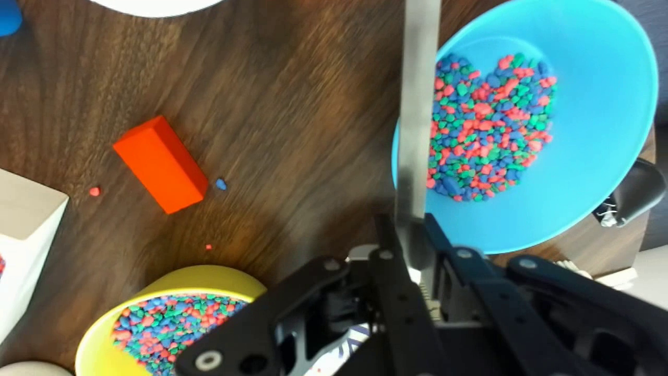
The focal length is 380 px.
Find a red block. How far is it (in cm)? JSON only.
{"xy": [162, 164], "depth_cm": 25.2}
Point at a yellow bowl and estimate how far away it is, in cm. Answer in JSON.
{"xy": [203, 279], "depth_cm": 27.3}
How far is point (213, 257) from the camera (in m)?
0.33
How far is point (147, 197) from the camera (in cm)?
29.4
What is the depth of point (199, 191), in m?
0.27
